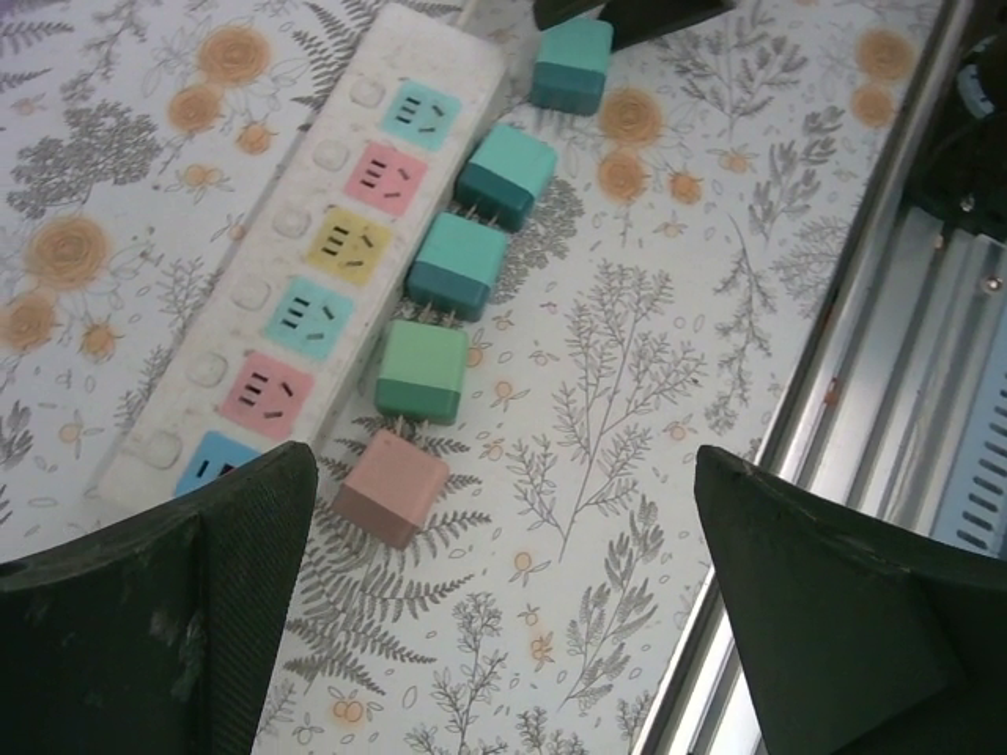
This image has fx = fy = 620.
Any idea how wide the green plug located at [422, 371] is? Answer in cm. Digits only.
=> 4
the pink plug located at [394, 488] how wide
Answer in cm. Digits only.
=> 4
